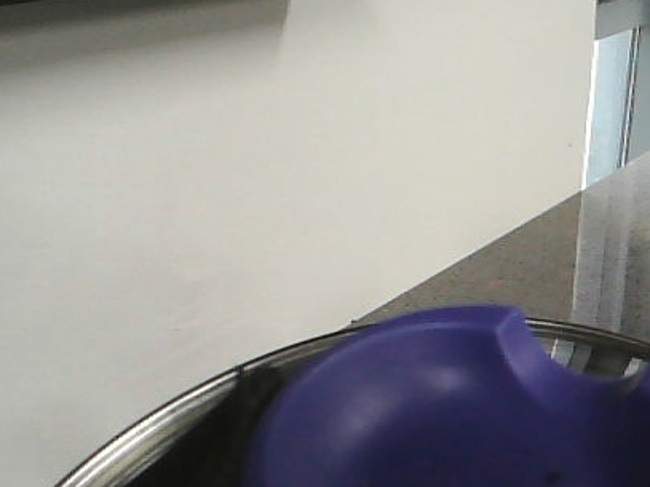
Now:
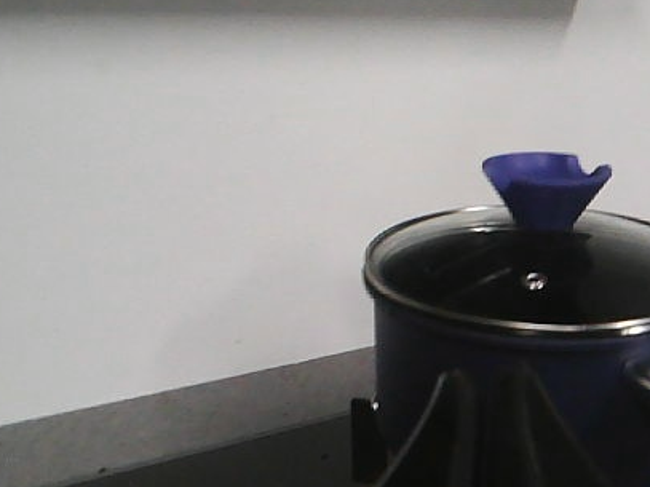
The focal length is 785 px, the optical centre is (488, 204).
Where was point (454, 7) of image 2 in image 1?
[123, 33]
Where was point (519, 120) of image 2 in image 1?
[235, 156]
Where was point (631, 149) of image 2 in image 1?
[372, 155]
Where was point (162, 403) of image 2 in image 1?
out of view
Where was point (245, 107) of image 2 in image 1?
out of view
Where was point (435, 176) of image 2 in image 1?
[130, 251]
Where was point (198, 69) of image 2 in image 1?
out of view
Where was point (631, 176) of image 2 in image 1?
[374, 183]
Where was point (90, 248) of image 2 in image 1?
out of view
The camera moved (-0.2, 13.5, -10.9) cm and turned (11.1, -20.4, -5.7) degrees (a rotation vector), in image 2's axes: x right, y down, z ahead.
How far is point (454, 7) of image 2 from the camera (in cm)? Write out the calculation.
Same point in image 1: (123, 33)
Lens distortion: small
Corrected for the turn = (123, 33) rotated by (-11.1, 20.4, 5.7) degrees = (440, 179)
Shift in y = 179 - 7 = 172 px
Pixels from centre = 179 - 204 = -25 px
Depth = (focal length × move down - pixels from centre × move ahead) / shift = (785 × 13.5 - (-25) × (-10.9)) / 172 = (10597.5 - 272.5) / 172 = 10325 / 172 = 60.0 cm
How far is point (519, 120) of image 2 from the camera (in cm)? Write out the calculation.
Same point in image 1: (235, 156)
Lens distortion: small
Corrected for the turn = (235, 156) rotated by (-11.1, 20.4, 5.7) degrees = (521, 299)
Shift in y = 299 - 120 = 179 px
Pixels from centre = 299 - 204 = 95 px
Depth = (focal length × move down - pixels from centre × move ahead) / shift = (785 × 13.5 - 95 × (-10.9)) / 179 = (10597.5 - (-1035.5)) / 179 = 11633 / 179 = 65.0 cm
